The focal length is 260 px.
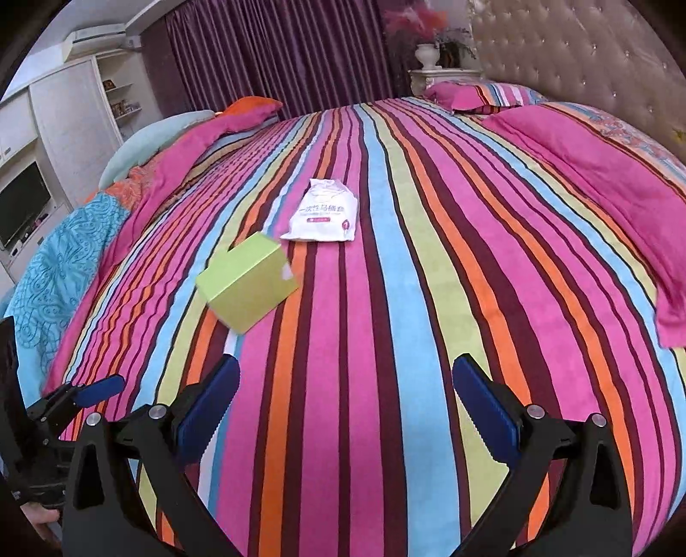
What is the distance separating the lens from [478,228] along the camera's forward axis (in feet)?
0.878

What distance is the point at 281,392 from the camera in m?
0.186

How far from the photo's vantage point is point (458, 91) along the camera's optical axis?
654 millimetres

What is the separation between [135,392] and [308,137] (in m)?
0.787

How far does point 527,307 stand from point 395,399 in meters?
0.134

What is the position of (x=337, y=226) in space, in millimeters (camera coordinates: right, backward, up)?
(-12, -287, 63)

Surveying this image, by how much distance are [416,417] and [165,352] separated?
264mm

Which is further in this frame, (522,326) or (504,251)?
(504,251)

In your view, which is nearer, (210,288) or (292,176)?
(210,288)

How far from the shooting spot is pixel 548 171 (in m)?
0.337

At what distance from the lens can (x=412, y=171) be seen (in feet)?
1.286

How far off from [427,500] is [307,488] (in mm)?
76

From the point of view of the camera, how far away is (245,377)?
0.659ft

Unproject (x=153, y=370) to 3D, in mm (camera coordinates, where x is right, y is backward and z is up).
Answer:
(-217, -222, -97)

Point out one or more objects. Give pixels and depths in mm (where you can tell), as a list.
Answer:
- white plastic packet (324,212): 294 mm
- vase (429,60)
- folded quilt (129,180)
- striped bedspread (386,321): 210 mm

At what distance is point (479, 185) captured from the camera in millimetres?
332

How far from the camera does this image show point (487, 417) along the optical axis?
0.243 feet

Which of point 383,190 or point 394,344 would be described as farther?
point 383,190
